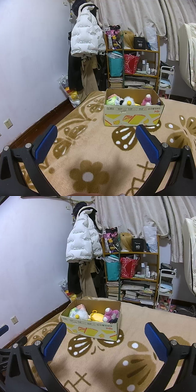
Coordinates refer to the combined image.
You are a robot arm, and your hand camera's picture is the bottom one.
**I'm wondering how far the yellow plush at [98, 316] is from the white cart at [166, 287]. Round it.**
~0.93m

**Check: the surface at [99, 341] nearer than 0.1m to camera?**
no

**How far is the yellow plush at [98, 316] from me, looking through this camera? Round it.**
~0.40m

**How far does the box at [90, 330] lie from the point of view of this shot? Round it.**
~0.35m

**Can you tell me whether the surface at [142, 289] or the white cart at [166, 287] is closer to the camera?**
the white cart at [166, 287]

